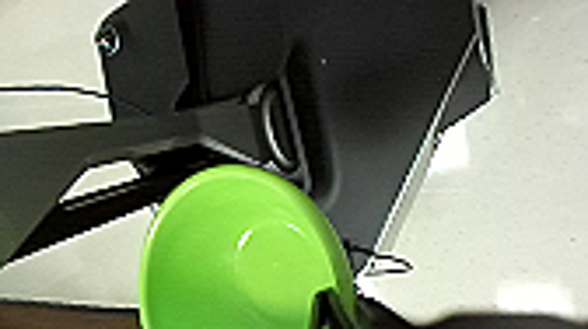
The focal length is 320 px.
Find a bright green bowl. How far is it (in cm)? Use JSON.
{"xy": [243, 253], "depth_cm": 19.1}
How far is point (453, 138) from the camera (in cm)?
65.3
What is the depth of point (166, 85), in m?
0.56
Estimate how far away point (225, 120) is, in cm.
34.0
